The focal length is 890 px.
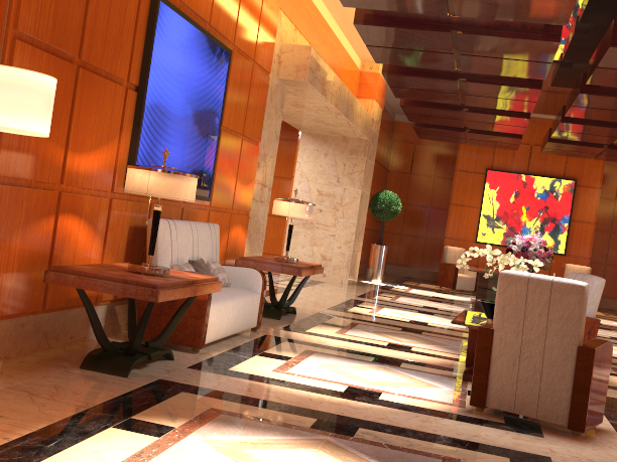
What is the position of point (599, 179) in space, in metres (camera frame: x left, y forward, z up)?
(-6.50, 20.49, 1.15)

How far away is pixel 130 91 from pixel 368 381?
107 inches

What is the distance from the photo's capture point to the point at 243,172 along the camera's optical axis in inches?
381

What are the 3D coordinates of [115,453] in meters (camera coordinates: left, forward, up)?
(0.81, 3.73, -0.94)

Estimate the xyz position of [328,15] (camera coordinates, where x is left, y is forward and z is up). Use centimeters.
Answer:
(-28, 1315, 317)

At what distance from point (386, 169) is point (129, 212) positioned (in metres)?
17.1

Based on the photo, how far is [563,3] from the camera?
26.0ft

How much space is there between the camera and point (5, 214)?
4.92 m

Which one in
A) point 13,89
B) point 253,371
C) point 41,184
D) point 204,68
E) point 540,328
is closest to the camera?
point 13,89

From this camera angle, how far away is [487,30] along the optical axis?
9513 millimetres

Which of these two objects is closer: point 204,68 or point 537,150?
point 204,68

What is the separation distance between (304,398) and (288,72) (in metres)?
5.97

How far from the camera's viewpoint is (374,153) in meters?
17.8

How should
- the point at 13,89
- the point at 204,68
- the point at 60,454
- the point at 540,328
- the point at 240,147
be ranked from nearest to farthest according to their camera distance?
1. the point at 13,89
2. the point at 60,454
3. the point at 540,328
4. the point at 204,68
5. the point at 240,147

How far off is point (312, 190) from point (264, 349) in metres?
9.85

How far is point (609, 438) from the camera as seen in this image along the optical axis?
19.0 ft

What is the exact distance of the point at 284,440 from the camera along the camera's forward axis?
174 inches

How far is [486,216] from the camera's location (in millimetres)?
20884

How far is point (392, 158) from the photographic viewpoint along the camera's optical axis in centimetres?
2356

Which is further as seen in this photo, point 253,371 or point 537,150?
point 537,150

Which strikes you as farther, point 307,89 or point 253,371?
point 307,89

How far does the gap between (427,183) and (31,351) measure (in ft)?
60.9

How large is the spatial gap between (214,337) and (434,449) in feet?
8.21
